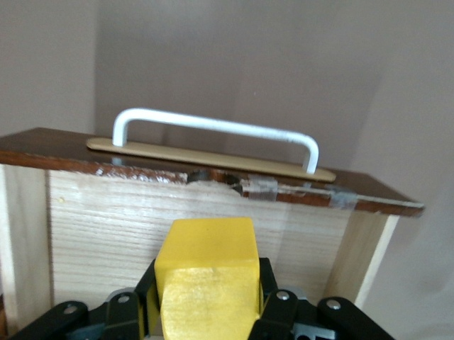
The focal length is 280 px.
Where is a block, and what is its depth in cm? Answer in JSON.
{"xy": [206, 280], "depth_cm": 12.2}
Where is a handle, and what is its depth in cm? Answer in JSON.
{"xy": [212, 127], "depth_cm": 21.5}
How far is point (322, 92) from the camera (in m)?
0.350
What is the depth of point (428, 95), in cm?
36.1
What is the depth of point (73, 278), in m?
0.285
